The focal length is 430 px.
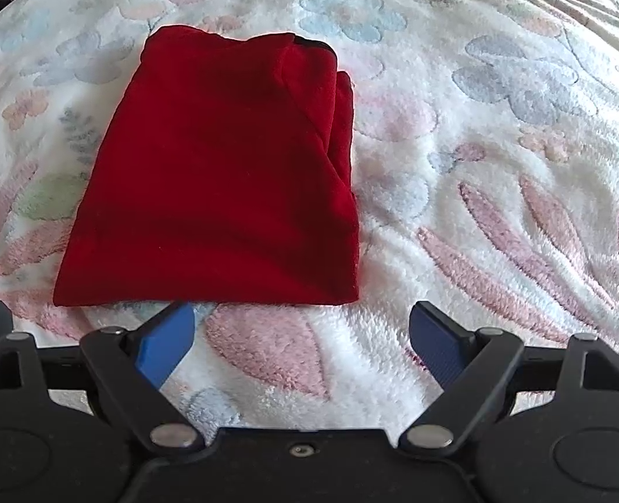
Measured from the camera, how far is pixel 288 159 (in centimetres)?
32.1

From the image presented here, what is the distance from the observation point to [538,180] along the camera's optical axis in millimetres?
330

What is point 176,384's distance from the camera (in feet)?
0.80

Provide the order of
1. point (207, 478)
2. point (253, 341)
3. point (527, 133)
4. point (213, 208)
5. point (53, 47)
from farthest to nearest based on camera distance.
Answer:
point (53, 47), point (527, 133), point (213, 208), point (253, 341), point (207, 478)

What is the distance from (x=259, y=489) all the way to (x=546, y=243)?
1.031 ft

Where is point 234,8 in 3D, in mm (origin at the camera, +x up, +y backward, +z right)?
(346, -542, -107)

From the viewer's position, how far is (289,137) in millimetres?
329

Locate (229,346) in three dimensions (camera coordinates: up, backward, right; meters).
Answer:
(-0.058, -0.257, -0.048)

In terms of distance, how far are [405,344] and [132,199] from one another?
8.77 inches

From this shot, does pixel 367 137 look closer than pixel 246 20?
Yes

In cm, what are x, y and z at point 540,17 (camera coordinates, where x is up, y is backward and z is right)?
(32.6, -48.7, 33.7)

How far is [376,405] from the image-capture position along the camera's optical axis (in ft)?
0.77

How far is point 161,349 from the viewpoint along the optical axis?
0.11 metres

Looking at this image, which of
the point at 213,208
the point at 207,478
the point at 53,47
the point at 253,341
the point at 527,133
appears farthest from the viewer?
the point at 53,47

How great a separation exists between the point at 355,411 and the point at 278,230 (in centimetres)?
13.3

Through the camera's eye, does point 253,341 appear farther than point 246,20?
No

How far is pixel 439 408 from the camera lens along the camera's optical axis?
0.07 m

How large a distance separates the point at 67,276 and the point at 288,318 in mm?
167

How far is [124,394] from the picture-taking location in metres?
0.07

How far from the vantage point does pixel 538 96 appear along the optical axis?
0.41 metres

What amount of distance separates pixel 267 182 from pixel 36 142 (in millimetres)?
274

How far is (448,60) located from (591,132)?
0.18m

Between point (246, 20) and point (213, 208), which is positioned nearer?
point (213, 208)
